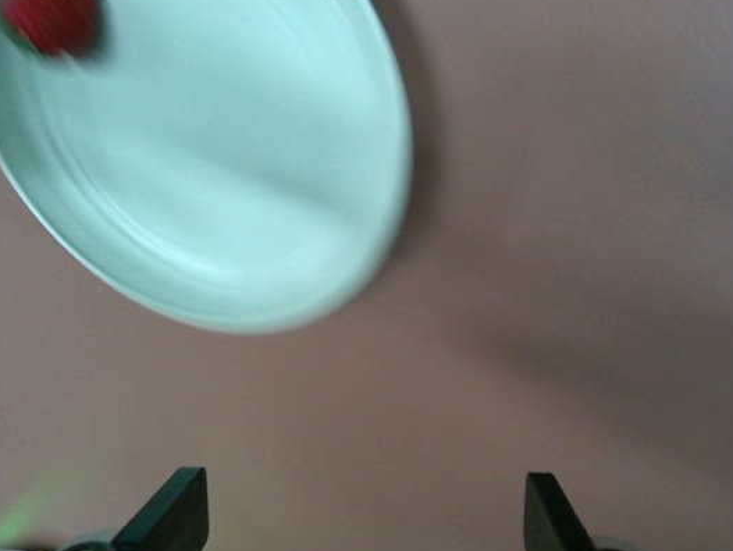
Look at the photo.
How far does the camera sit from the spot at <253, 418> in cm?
35.4 centimeters
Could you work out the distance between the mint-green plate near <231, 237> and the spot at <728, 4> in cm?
22.8 centimeters
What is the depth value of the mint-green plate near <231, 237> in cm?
27.7 centimeters
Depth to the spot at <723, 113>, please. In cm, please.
19.8 centimeters
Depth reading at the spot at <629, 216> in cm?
22.6 centimeters
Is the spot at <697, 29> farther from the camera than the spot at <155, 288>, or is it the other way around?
the spot at <155, 288>
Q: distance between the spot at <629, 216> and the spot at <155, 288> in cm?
23.5 centimeters
